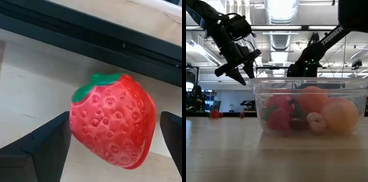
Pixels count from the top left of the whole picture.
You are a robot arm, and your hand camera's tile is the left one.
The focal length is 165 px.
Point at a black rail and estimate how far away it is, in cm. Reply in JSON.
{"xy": [157, 55], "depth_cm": 8.8}
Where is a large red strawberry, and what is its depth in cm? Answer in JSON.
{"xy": [113, 124], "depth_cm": 7.2}
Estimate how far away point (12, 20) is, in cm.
8.4
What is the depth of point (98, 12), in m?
0.09
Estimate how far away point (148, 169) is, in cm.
12.4
